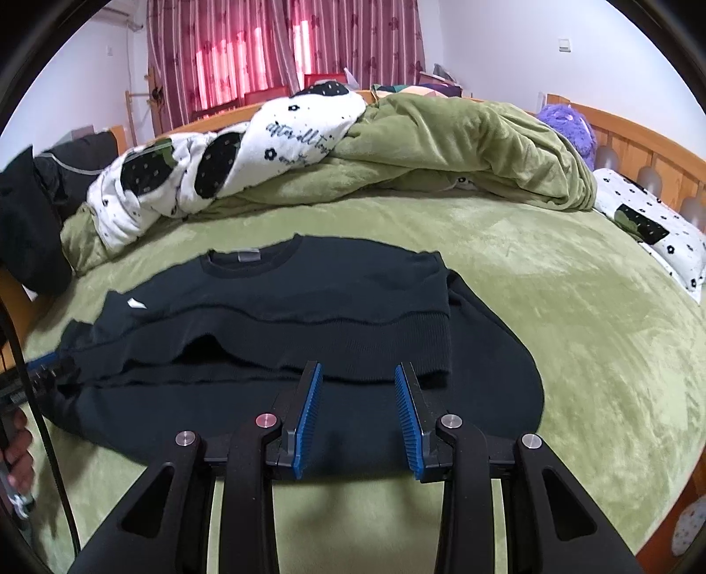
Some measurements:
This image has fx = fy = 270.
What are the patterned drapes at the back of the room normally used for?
They are used to cover the window, blocking light and giving privacy.

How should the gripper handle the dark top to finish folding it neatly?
Grip the fabric edge gently, then fold slowly and smooth it flat.

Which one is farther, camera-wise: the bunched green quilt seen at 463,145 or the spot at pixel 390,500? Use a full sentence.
Between the spot at pixel 390,500 and the bunched green quilt seen at 463,145, the one that lies farther from the camera is the bunched green quilt seen at 463,145.

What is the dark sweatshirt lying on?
The green bed cover

